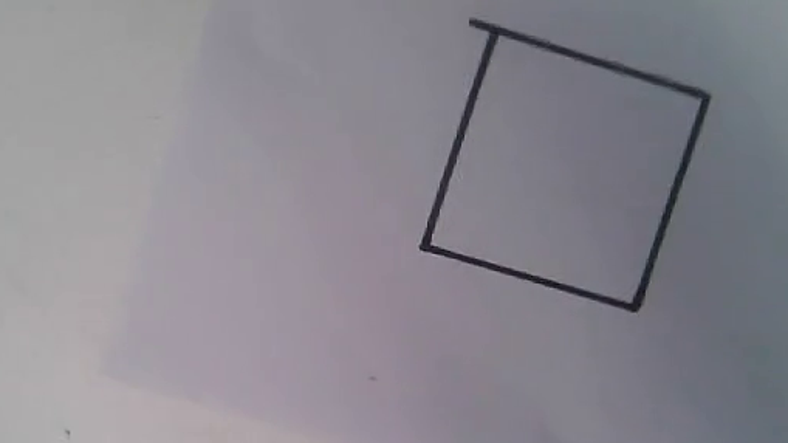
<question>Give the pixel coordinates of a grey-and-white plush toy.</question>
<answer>I can't see the grey-and-white plush toy here.</answer>
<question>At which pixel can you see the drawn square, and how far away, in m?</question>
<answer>(x=565, y=163), 0.273 metres</answer>
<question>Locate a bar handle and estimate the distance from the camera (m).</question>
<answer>No bar handle in view, so I can't say.</answer>
